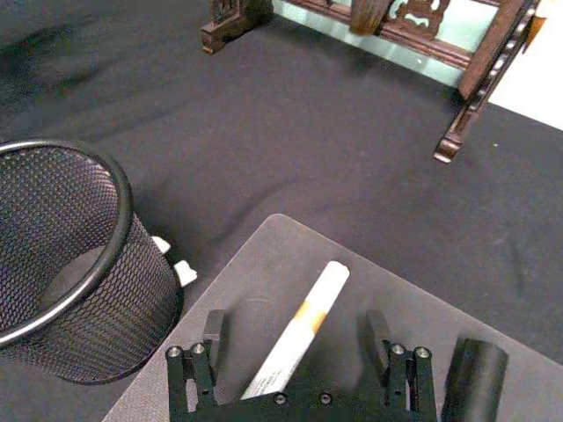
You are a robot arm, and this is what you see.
Which is closer to the camera if you compare the pen holder near column 88, row 290 and the spot at column 334, row 233? Use a full sentence.
Comparing the pen holder near column 88, row 290 and the spot at column 334, row 233, the smaller distance from the camera belongs to the pen holder near column 88, row 290.

